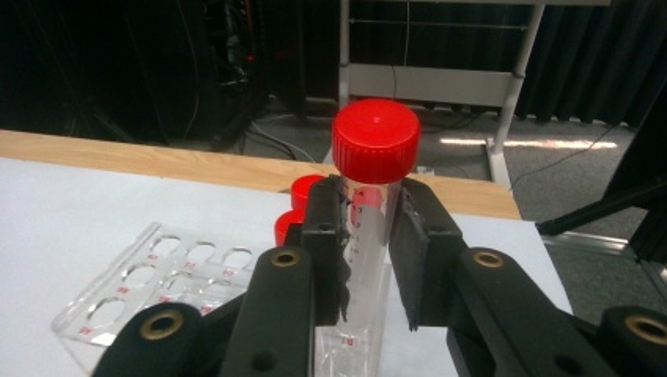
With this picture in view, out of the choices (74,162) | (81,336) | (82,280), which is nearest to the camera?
(81,336)

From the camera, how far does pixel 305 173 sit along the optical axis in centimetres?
43.7

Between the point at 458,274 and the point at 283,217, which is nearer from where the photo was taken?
the point at 458,274

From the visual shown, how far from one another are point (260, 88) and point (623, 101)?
6.578ft

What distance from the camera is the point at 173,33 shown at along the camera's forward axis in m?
1.31

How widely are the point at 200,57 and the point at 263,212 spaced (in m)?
1.31

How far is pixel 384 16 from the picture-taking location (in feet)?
5.58

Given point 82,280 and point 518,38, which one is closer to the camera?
point 82,280

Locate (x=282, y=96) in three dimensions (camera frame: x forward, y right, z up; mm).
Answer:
(1950, -287, 521)

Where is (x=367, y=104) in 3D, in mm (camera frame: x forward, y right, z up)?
(73, 7, 18)

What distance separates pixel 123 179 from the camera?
39.3 centimetres

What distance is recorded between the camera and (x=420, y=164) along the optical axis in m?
1.59

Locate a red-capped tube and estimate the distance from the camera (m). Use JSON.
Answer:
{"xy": [370, 204], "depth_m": 0.075}

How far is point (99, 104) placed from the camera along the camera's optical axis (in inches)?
56.92

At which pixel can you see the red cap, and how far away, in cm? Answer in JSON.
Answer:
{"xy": [375, 140], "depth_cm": 6.6}

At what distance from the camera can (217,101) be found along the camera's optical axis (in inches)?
62.79

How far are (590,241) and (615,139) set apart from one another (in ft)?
3.09

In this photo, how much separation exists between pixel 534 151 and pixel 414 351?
176.6cm

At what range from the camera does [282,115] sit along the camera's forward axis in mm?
2084
